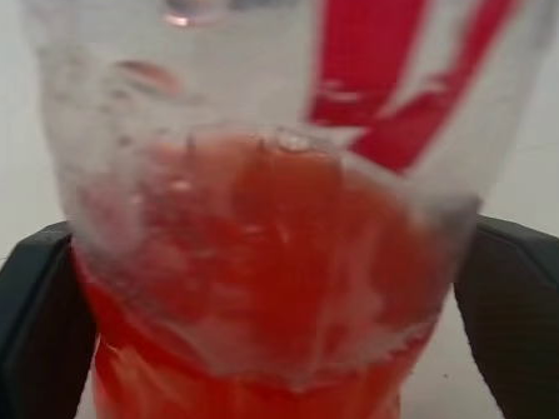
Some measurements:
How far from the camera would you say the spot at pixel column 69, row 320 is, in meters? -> 0.072 m
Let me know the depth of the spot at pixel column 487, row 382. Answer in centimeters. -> 8.4 cm
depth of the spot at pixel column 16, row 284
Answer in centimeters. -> 6.4 cm
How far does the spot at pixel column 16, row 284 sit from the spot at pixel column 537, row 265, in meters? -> 0.073 m
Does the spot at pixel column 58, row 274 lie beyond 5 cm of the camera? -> Yes
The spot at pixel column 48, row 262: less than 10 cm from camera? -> Yes
